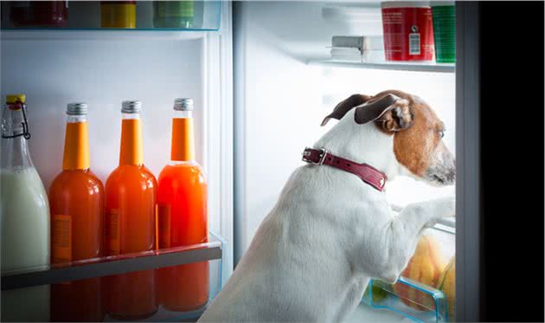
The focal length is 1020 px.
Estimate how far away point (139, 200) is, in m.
1.335
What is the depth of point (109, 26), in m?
1.293
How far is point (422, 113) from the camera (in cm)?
122.7
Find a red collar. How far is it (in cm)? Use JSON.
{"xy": [346, 166], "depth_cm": 122.0}
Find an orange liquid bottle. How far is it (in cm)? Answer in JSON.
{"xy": [183, 216], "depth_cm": 137.5}
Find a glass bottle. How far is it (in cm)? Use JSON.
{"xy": [130, 221], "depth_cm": 133.2}
